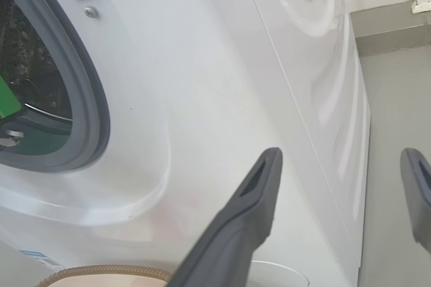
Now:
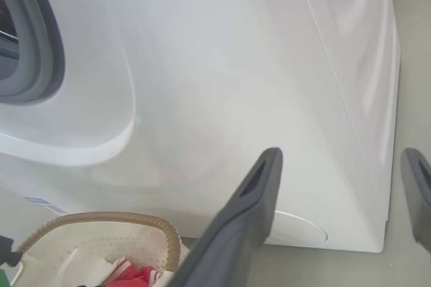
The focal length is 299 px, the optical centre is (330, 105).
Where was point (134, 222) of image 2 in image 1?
[134, 274]
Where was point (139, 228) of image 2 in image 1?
[138, 279]
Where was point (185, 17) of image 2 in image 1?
[222, 131]
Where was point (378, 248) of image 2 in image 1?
out of view
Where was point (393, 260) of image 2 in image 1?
out of view
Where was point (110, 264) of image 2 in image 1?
out of view
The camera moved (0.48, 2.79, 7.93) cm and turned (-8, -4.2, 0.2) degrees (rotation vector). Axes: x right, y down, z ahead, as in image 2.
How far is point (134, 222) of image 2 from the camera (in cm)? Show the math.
In image 1: (134, 274)
Lens distortion: too large to triangulate
Depth ≈ 33.8 cm
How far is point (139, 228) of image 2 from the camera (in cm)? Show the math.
In image 1: (138, 279)
Lens distortion: too large to triangulate
Depth ≈ 34.4 cm
